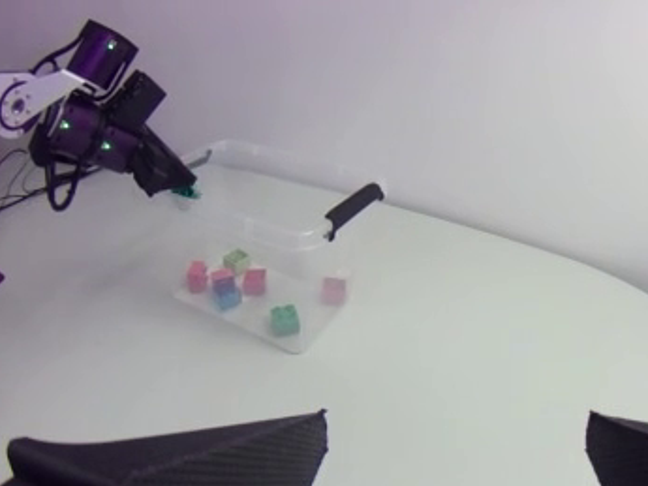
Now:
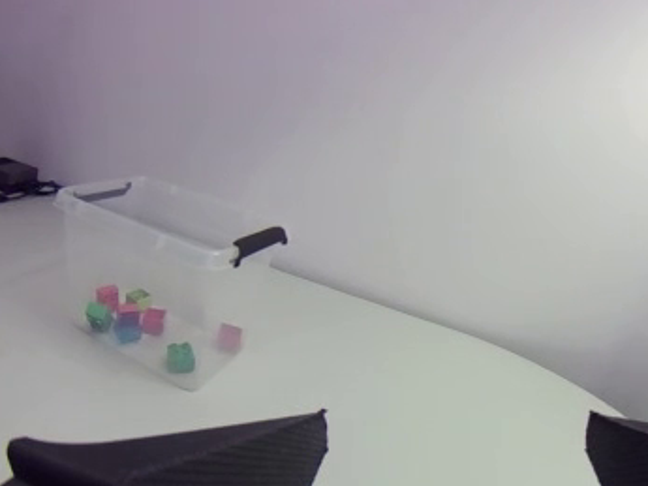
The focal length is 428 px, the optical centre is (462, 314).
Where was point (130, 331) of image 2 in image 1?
[230, 296]
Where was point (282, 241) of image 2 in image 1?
[379, 198]
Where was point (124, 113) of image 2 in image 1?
[197, 70]
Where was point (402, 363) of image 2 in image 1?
[512, 301]
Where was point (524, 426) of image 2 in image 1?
[632, 371]
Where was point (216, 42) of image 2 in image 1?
out of view
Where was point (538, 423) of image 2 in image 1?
[646, 366]
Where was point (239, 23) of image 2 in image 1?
out of view
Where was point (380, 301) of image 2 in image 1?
[488, 230]
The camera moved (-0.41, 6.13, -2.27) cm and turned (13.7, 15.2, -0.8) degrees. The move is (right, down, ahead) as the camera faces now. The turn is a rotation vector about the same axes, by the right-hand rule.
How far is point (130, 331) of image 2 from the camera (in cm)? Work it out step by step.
Match in image 1: (230, 296)
Lens distortion: too large to triangulate
Depth ≈ 38.6 cm
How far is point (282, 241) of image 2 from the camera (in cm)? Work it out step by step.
Match in image 1: (379, 198)
Lens distortion: too large to triangulate
Depth ≈ 45.5 cm
